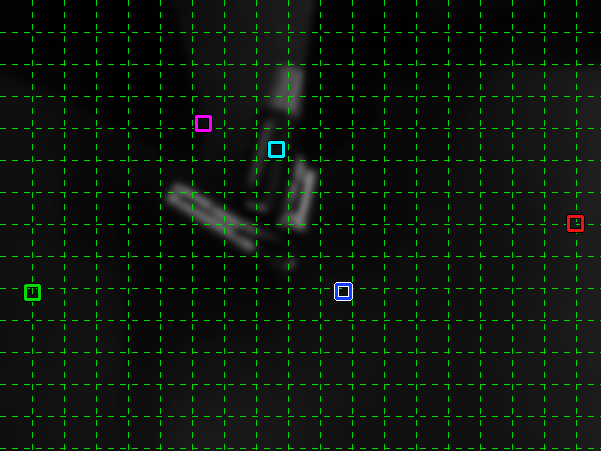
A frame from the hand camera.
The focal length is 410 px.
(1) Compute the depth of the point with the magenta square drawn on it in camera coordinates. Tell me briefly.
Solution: 5.7 inches from the camera.
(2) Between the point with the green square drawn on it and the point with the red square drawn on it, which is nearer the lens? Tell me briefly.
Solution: Pretty sure it's the point with the green square drawn on it.
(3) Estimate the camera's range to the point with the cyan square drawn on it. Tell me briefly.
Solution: Estimated at 5.3 inches.
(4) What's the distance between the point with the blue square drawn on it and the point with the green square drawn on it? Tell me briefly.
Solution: Looks like 4.0 inches.
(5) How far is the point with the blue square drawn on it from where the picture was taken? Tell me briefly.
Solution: Roughly 5.4 inches.
